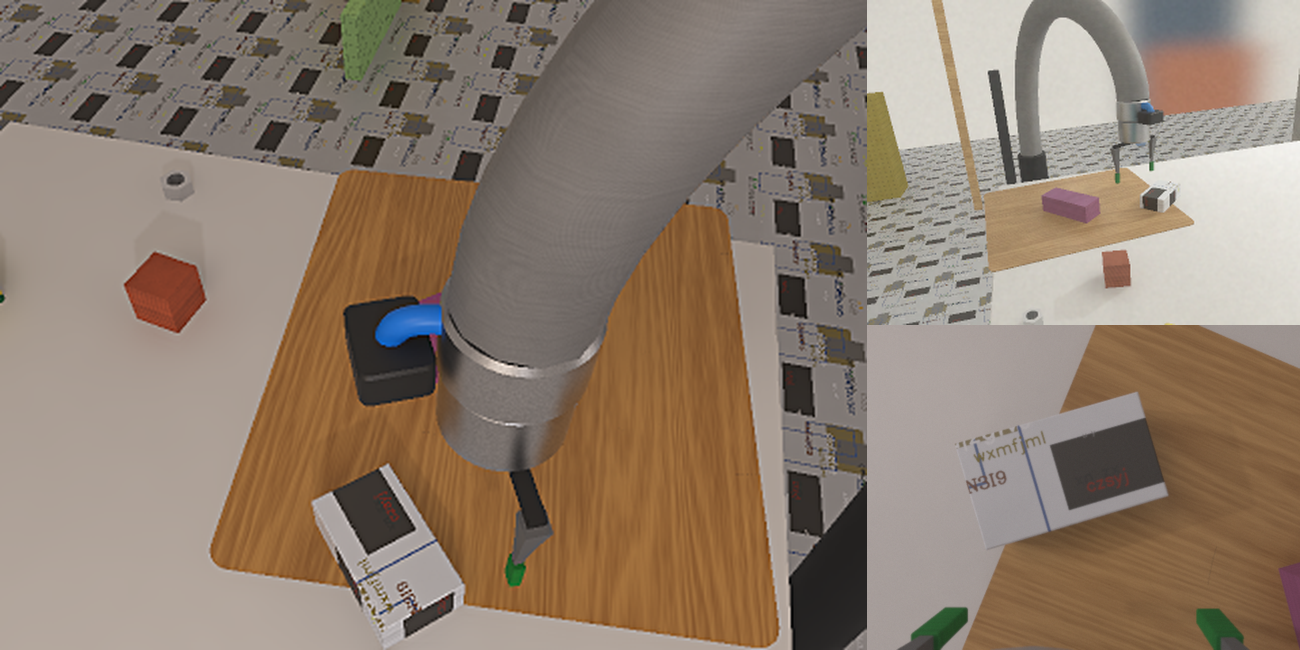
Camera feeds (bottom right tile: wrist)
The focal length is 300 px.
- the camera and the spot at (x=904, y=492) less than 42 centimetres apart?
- Yes
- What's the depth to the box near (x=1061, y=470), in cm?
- 14.7 centimetres
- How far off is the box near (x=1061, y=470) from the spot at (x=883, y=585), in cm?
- 12.9 centimetres
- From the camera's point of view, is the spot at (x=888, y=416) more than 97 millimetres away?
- Yes
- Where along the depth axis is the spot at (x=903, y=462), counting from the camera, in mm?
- 183 millimetres
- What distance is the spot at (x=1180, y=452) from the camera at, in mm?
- 176 millimetres
